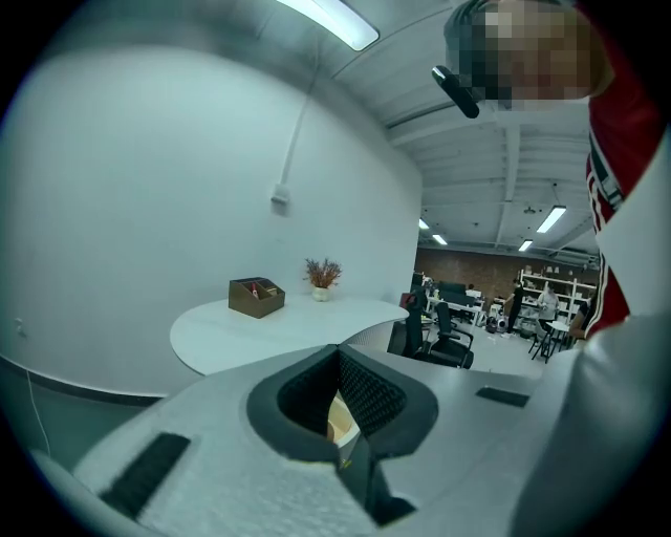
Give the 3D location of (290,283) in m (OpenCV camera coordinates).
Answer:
(-0.277, 0.105, 0.958)

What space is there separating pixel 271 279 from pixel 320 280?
28.8cm

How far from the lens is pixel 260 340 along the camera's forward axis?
1.358 feet

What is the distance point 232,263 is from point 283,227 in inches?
13.76

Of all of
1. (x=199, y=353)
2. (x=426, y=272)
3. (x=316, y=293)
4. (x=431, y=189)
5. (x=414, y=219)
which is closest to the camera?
(x=199, y=353)

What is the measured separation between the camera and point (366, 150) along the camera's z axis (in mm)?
1239

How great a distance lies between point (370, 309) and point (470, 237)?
558.7 centimetres

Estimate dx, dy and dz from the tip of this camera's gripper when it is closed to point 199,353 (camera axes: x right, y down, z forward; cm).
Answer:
(-33.1, 15.4, 16.8)

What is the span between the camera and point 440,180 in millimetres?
2178

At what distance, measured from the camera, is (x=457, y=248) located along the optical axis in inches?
181.15

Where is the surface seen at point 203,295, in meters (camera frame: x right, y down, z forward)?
(-0.650, 0.141, 0.642)

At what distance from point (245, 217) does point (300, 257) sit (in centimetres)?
39.5

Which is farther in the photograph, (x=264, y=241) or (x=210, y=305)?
(x=264, y=241)

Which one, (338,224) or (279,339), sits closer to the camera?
(279,339)

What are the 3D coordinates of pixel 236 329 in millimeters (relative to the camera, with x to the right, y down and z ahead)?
(-314, 201, 434)

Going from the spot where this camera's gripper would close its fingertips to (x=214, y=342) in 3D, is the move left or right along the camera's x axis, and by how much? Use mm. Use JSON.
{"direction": "left", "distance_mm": 333}

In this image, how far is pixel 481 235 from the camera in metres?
3.782

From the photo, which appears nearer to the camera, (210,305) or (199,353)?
(199,353)

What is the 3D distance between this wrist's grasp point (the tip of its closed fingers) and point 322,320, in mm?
572

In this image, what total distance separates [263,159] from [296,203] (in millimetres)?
317

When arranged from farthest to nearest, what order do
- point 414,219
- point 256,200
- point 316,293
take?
point 414,219 → point 316,293 → point 256,200

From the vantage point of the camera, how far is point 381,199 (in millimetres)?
1444

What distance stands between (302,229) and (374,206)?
0.789 metres

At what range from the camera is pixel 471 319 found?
11.073ft

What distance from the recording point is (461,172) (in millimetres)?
1776

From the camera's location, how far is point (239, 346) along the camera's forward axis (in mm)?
357

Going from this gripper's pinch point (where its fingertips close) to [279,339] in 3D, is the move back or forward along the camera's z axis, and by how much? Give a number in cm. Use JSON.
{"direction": "forward", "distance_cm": 33.3}
